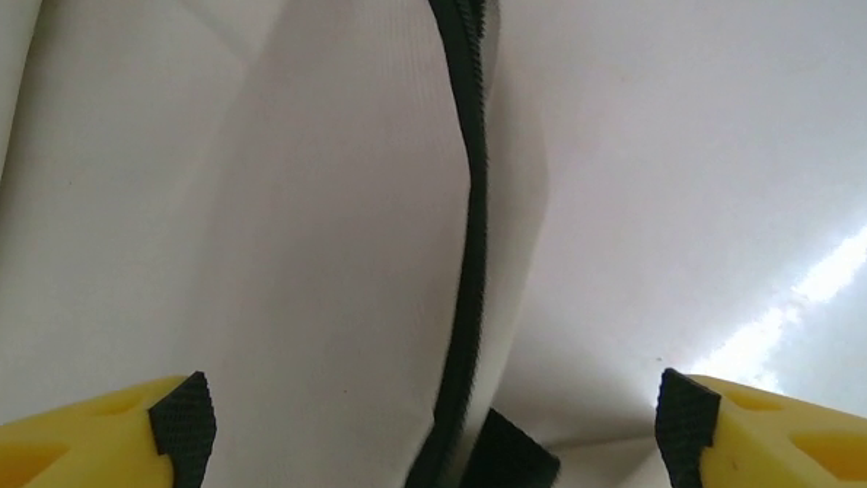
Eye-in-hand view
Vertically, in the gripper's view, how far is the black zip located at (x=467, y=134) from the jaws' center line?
up by 0.017m
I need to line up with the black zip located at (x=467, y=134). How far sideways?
right by 0.009m
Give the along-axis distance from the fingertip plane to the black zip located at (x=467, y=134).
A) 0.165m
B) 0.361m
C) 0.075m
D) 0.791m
C
